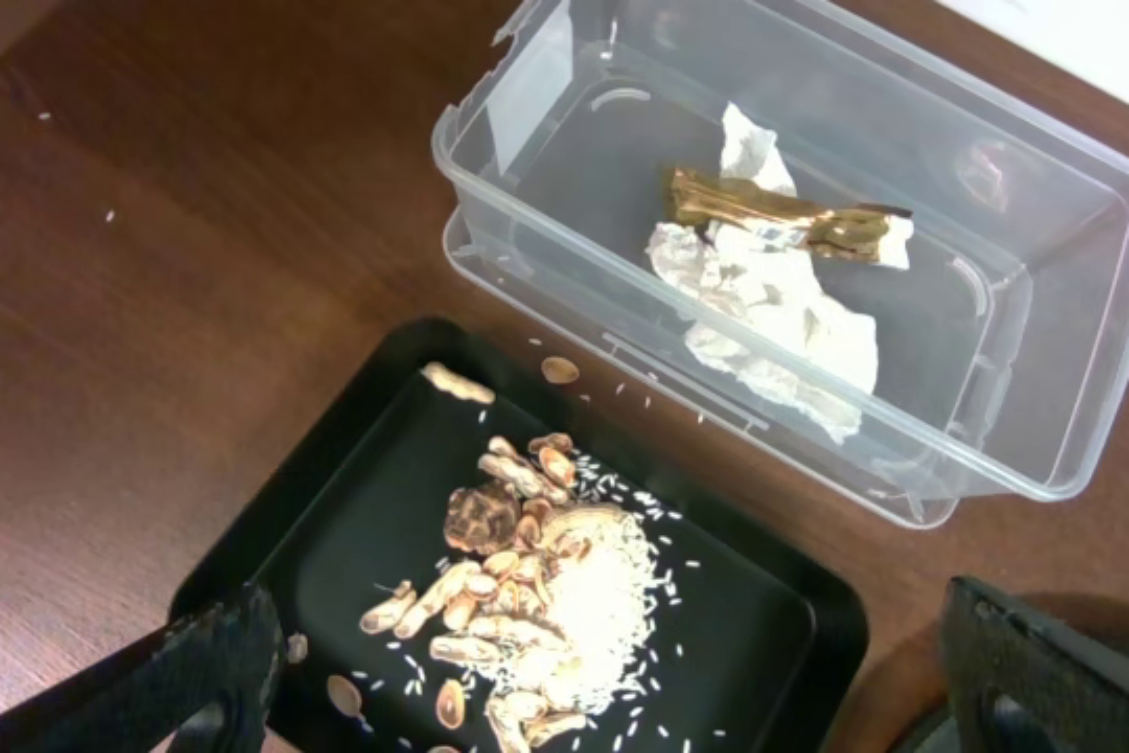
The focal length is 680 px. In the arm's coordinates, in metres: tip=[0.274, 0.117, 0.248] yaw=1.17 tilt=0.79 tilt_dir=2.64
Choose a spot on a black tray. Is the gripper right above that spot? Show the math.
Black tray: pixel (302, 521)
Going straight down, the gripper lands at: (556, 612)
Error right in the picture ~ -0.126 m
Error up in the picture ~ 0.041 m
Picture right, in the arm's axes = (cos(yaw), sin(yaw)) = (cos(1.17), sin(1.17)) = (0.390, 0.921)
Picture up, in the arm's axes = (-sin(yaw), cos(yaw)) = (-0.921, 0.390)
Move = error right * picture right + error up * picture up = -0.126 * (0.390, 0.921) + 0.041 * (-0.921, 0.390) = (-0.087, -0.100) m
Target = tip + move = (0.274, 0.117) + (-0.087, -0.100) = (0.187, 0.017) m
Distance to move = sqrt((-0.087)**2 + (-0.100)**2) = 0.133 m
Lined up (within 0.02 m)? 0.133 >= 0.02, so no
